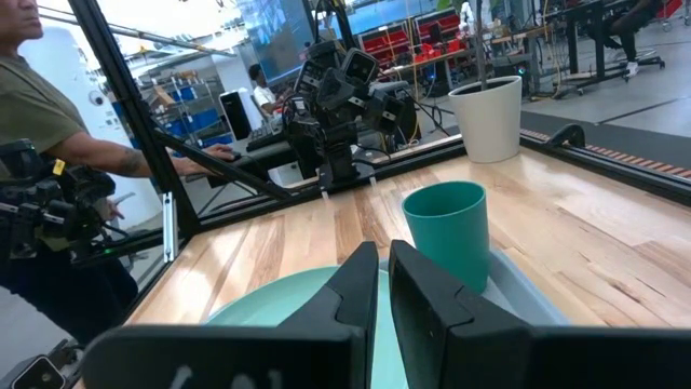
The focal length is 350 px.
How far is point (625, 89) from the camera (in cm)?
373.0
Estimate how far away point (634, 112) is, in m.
3.160
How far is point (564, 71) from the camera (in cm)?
421.0
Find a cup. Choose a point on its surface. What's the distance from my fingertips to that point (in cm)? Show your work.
Where the fingertips would meet: at (384, 257), depth ≈ 10.9 cm
Cup: at (461, 252), depth ≈ 31.4 cm
Ahead = object depth - fingertip depth = 31.4 - 10.9 = 20.5 cm
Right of the fingertips ≈ 8.9 cm
Down from the fingertips ≈ 3.0 cm
Distance = sqrt(ahead^2 + right^2 + down^2) = sqrt(20.5^2 + 8.9^2 + 3.0^2) = 22.5 cm
